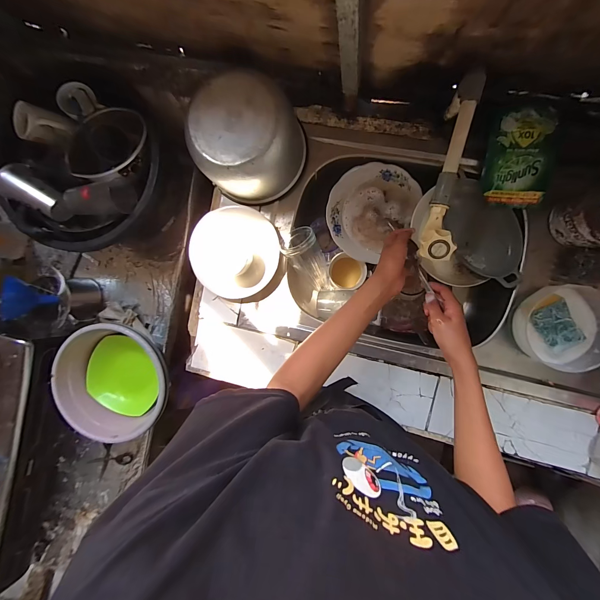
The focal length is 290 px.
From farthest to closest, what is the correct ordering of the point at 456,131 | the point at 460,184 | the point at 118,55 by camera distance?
the point at 118,55 > the point at 460,184 > the point at 456,131

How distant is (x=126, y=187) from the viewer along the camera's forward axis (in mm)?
642

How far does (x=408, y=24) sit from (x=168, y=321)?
85.7 centimetres

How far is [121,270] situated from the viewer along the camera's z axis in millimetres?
874

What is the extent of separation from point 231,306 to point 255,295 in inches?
2.51

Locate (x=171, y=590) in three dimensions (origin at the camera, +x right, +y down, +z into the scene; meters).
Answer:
(-0.068, 0.154, 0.159)

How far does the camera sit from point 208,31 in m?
0.536

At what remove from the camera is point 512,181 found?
1.764ft

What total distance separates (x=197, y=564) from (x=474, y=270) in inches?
24.91

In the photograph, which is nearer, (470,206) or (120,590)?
(120,590)

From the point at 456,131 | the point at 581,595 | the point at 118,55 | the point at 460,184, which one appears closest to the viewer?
the point at 581,595

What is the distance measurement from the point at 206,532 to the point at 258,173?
51.7cm

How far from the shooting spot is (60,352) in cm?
79.8

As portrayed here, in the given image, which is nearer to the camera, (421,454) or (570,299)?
(421,454)

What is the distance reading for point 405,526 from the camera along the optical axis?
0.230 meters

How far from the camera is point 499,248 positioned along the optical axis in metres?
0.584

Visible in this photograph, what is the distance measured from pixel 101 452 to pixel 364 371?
888 mm

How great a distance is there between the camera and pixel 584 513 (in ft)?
2.794

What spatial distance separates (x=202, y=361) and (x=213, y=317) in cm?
10.8

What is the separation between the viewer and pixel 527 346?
53.4cm

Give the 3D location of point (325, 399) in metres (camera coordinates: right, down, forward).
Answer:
(0.045, 0.171, 0.507)

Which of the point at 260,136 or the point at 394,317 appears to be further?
the point at 394,317

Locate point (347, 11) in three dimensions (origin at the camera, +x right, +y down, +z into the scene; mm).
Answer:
(62, -374, 358)
